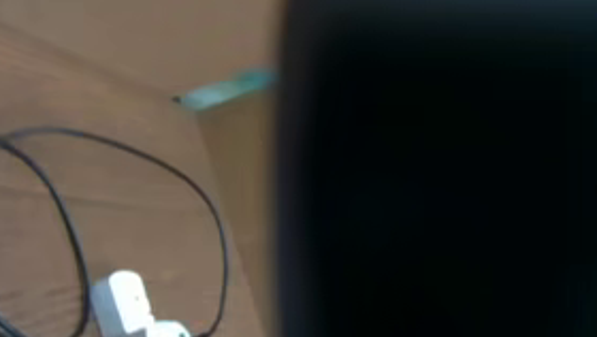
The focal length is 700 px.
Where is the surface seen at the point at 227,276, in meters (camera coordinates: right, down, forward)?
(-0.094, 0.149, 0.983)

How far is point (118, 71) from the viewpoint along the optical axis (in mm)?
899

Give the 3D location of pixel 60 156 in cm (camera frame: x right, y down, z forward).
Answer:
(-22.3, -1.0, 71.8)

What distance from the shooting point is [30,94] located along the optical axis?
71.4 cm

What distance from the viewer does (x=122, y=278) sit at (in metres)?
0.687

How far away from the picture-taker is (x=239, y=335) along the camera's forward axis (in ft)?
3.108

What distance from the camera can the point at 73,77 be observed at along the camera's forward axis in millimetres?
800

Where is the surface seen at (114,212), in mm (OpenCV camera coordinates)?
(-188, 47, 773)

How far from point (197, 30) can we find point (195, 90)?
0.198m

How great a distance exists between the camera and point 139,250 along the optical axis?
0.788m

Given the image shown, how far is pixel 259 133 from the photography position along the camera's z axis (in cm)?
108.3

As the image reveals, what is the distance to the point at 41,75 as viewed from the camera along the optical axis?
0.742 meters

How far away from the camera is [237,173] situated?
3.556ft

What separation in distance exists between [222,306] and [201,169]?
0.218 metres

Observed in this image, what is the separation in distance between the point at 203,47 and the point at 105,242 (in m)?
0.290
